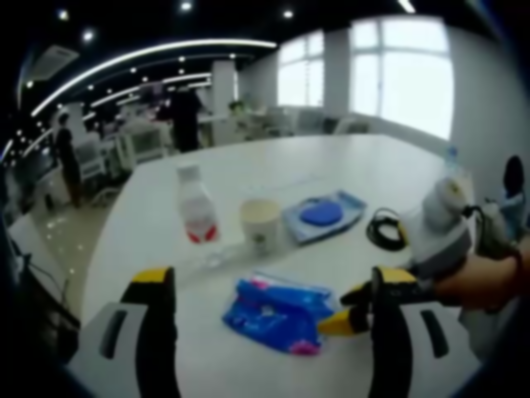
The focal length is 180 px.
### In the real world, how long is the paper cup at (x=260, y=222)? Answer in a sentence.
The physical length of the paper cup at (x=260, y=222) comes to roughly 0.095 meters.

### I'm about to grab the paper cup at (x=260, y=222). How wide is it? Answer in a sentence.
Measured across, the paper cup at (x=260, y=222) comes to 0.057 meters.

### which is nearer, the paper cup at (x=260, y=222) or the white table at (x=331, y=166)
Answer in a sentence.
Between the paper cup at (x=260, y=222) and the white table at (x=331, y=166), the lens is nearest to the paper cup.

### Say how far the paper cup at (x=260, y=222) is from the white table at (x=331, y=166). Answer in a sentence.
Taking depth into account, the paper cup at (x=260, y=222) and the white table at (x=331, y=166) are 0.518 meters apart.

